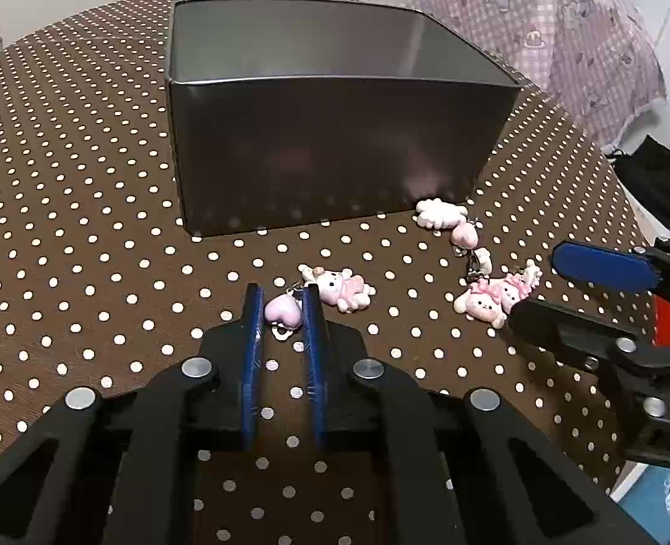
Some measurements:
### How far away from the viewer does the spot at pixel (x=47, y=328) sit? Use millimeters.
I'd estimate 103 millimeters.

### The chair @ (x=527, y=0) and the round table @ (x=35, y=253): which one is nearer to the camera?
Pretty sure it's the round table.

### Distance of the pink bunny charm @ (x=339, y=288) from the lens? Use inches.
The camera is 5.3 inches from the pink bunny charm @ (x=339, y=288).

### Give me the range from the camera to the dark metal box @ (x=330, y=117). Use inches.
It's about 4.5 inches away.

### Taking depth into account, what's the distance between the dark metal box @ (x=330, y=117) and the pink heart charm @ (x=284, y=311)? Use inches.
I'd say 2.6 inches.

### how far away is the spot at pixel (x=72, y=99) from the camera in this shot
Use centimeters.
Close to 17.5 centimeters.

